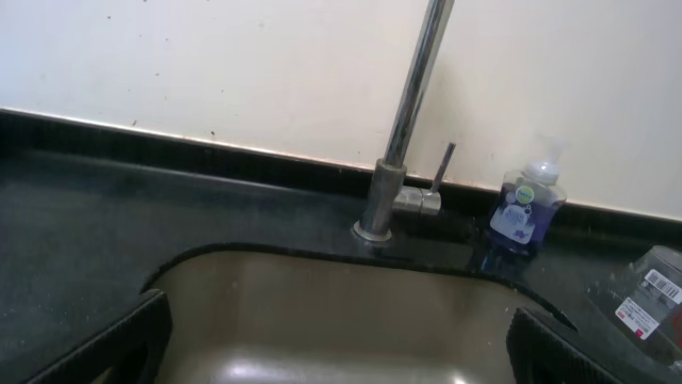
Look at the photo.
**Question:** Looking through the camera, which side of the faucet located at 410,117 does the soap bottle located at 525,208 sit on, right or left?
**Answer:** right

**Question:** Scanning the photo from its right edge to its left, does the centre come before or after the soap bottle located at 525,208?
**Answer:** after

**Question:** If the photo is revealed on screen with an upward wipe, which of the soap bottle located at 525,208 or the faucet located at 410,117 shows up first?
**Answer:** the soap bottle

